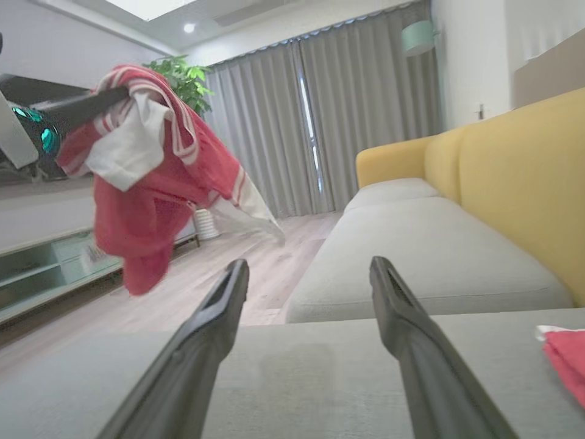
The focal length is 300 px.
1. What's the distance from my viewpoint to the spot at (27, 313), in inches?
80.1 inches
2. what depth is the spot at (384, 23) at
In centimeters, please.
329.1 centimeters
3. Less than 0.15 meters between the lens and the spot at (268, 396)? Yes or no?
no
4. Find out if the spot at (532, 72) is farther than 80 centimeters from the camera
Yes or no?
yes
